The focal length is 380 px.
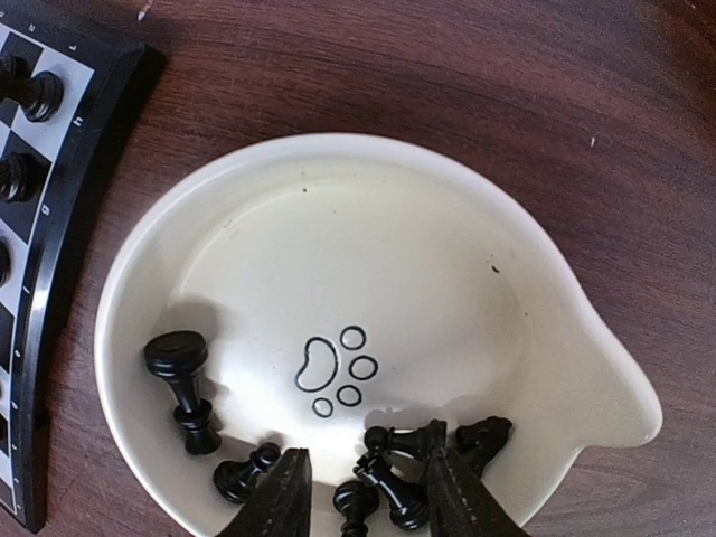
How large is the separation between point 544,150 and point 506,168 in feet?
0.05

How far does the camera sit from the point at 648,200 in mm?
103

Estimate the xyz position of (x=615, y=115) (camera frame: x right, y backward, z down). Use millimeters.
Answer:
(83, -99, -49)

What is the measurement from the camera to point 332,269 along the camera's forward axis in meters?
0.10

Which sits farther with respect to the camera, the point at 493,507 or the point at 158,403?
the point at 158,403

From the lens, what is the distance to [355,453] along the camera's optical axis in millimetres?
110

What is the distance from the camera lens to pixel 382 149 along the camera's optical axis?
68 mm

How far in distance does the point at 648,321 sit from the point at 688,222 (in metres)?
0.04

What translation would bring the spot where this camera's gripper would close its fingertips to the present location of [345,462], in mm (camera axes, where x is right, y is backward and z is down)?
(-8, -19, 9)

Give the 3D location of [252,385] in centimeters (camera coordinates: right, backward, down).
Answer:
(-3.3, -10.7, 3.6)

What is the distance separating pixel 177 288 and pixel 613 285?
0.14m

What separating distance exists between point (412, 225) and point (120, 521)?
0.20 m

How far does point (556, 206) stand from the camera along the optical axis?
4.14 inches

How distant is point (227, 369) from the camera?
0.348 ft

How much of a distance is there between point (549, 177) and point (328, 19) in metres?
0.08

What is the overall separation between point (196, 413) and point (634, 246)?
0.15 meters

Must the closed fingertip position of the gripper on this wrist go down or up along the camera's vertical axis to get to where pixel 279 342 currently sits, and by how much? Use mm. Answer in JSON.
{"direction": "up", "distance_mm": 33}

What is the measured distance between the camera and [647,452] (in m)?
0.12

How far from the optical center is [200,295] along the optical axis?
10.2 centimetres

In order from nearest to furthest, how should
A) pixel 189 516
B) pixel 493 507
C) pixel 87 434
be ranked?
pixel 493 507 < pixel 189 516 < pixel 87 434

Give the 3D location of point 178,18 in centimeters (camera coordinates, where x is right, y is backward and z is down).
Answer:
(-6.2, -9.8, -8.3)

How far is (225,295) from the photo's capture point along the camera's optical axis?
4.02 inches

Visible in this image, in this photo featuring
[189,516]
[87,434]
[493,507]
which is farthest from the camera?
[87,434]

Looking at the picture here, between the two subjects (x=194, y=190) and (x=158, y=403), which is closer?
(x=194, y=190)

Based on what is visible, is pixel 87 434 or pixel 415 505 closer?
pixel 415 505

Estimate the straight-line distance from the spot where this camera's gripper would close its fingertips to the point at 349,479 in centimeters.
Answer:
2.6

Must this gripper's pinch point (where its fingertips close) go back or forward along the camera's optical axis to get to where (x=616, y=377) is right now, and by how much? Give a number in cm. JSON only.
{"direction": "back", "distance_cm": 3.2}
